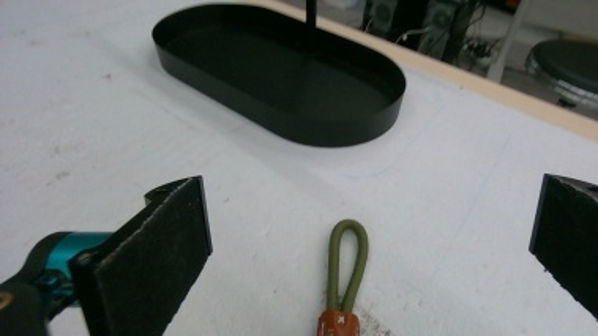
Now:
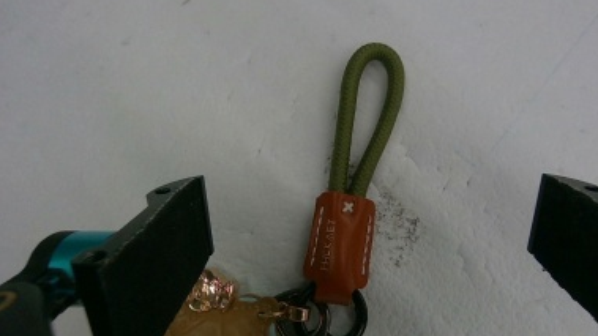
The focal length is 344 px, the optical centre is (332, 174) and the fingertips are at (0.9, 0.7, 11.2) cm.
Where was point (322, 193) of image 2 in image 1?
[322, 313]
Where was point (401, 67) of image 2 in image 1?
[365, 232]
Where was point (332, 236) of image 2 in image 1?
out of view
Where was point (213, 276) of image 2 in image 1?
out of view
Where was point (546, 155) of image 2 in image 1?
[466, 282]
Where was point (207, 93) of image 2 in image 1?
[239, 255]
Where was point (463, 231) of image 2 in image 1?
out of view
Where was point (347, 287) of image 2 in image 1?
out of view
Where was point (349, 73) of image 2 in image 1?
[333, 237]
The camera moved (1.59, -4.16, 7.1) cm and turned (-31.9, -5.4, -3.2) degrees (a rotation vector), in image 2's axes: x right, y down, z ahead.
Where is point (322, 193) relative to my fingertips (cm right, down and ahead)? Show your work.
In image 1: (322, 313)
Lens distortion: small
Corrected for the turn = (322, 313) rotated by (31.9, 5.4, 3.2) degrees = (353, 114)
Disparity in y = 114 - 193 = -79 px
Pixels from centre = 114 - 174 = -60 px
Depth = (focal length * move down - pixels from centre * move ahead) / disparity = (344 * (-4.16) - (-60) * 7.1) / (-79) = (-1431.04 - (-426)) / (-79) = -1005.04 / (-79) = 12.7 cm
Right of the camera = (x - centre x) * depth / focal length = (322 - 332) * 12.7 / 344 = -0.4 cm
Down from the camera = (y - centre y) * depth / focal length = (193 - 174) * 12.7 / 344 = 0.7 cm
Offset = (right, down, depth) - fingertips = (-0.4, 0.7, 12.7) - (0.9, 0.7, 11.2) = (-1.3, 0.0, 1.5) cm
Between the fingers? maybe
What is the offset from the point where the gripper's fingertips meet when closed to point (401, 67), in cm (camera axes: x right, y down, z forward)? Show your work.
In image 1: (365, 232)
Lens distortion: small
Corrected for the turn = (365, 232) rotated by (31.9, 5.4, 3.2) degrees = (404, 35)
Disparity in y = 35 - 67 = -32 px
Pixels from centre = 35 - 174 = -139 px
Depth = (focal length * move down - pixels from centre * move ahead) / disparity = (344 * (-4.16) - (-139) * 7.1) / (-32) = (-1431.04 - (-986.9)) / (-32) = -444.14 / (-32) = 13.9 cm
Right of the camera = (x - centre x) * depth / focal length = (401 - 332) * 13.9 / 344 = 2.8 cm
Down from the camera = (y - centre y) * depth / focal length = (67 - 174) * 13.9 / 344 = -4.3 cm
Offset = (right, down, depth) - fingertips = (2.8, -4.3, 13.9) - (0.9, 0.7, 11.2) = (1.9, -5.0, 2.7) cm
Between the fingers? no
